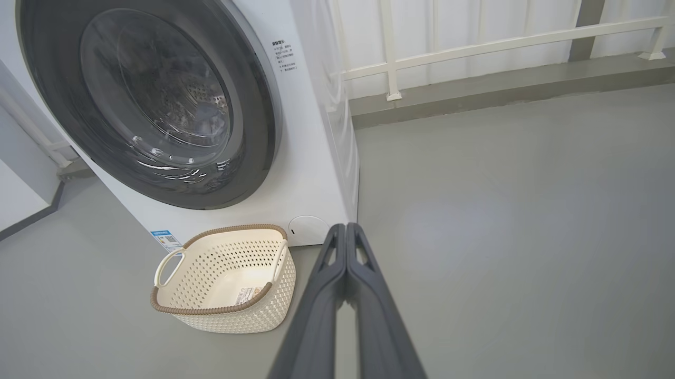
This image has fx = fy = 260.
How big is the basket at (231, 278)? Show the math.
True size ≈ 29.3 cm
Endpoints: (154, 278), (295, 278)
Size in pixels = 295 - 154 = 141 px
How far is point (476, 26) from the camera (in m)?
1.034
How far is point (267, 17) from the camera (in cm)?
36.8
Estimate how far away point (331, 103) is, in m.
0.546
